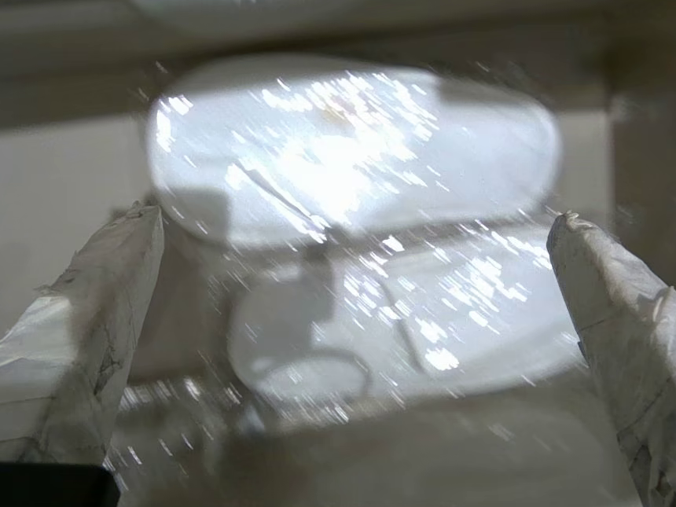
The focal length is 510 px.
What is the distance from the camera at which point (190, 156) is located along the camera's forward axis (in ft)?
0.946

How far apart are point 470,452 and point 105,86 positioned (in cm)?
34.5

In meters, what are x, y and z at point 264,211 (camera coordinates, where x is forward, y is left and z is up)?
(0.303, 0.045, 0.025)

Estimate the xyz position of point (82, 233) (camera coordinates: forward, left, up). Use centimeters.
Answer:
(32.0, 16.6, 1.3)

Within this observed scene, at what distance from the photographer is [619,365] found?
9.4cm

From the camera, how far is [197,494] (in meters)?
0.325

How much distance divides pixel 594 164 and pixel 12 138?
1.319 ft

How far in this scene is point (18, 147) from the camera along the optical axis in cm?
30.4

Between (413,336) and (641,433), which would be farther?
(413,336)

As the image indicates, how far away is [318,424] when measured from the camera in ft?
1.151

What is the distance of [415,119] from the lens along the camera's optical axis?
305 millimetres

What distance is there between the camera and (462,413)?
36.8 centimetres

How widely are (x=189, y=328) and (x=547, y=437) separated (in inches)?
10.42

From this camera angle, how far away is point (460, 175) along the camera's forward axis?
0.324m

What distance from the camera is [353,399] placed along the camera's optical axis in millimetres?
348

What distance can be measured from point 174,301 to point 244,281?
0.165 ft

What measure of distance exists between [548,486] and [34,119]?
41.3 cm

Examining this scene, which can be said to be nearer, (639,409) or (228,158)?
(639,409)

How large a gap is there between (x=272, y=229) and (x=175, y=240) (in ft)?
0.220

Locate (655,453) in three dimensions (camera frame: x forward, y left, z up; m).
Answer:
(0.083, -0.051, -0.032)

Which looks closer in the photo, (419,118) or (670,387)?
(670,387)
